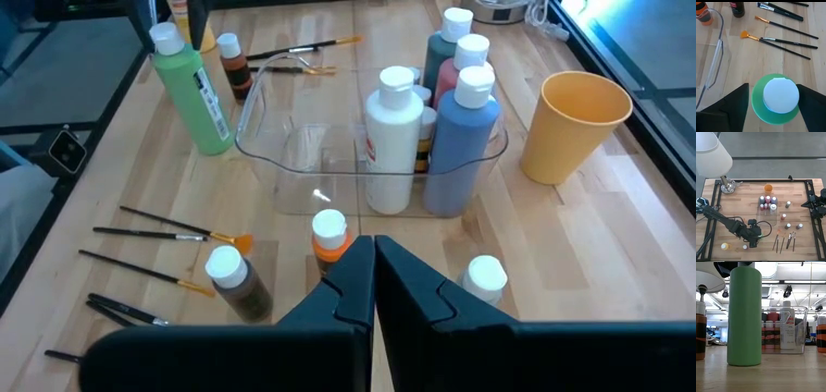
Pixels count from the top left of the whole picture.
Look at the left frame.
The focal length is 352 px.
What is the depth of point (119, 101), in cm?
54.9
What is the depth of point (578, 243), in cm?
36.4
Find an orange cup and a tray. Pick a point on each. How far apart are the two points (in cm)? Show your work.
Orange cup: pixel (574, 123), depth ≈ 32.5 cm
Tray: pixel (272, 163), depth ≈ 33.9 cm
Gap across the image ≈ 28.8 cm
Depth gap = 33.9 - 32.5 = 1.4 cm
Distance = √(gap across the image² + depth gap²) = √(28.8² + 1.4²) = 28.8 cm
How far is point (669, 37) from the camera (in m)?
1.873
